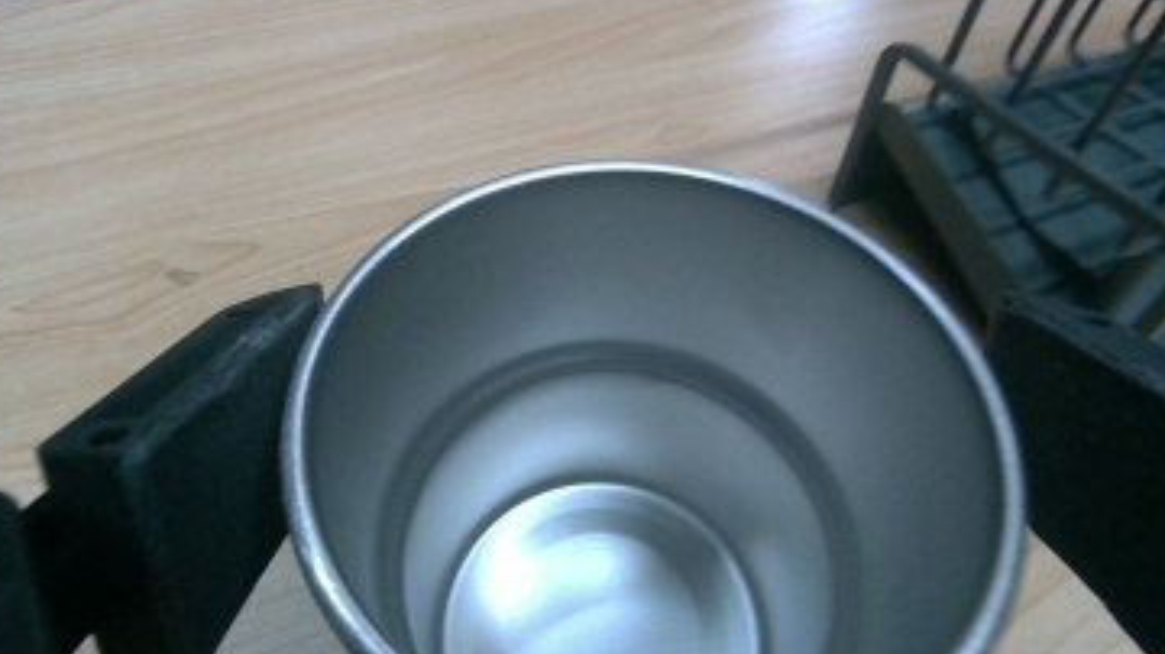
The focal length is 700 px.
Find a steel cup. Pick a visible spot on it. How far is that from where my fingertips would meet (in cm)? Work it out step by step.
Where the fingertips would meet: at (649, 338), depth ≈ 11.2 cm
Steel cup: at (652, 445), depth ≈ 12.1 cm
Ahead = object depth - fingertip depth = 12.1 - 11.2 = 0.9 cm
Right of the fingertips ≈ 0.1 cm
Down from the fingertips ≈ 1.9 cm
Straight-line distance = sqrt(ahead^2 + right^2 + down^2) = sqrt(0.9^2 + 0.1^2 + 1.9^2) = 2.1 cm
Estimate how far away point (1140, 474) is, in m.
0.07
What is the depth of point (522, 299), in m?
0.10
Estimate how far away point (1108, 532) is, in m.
0.07
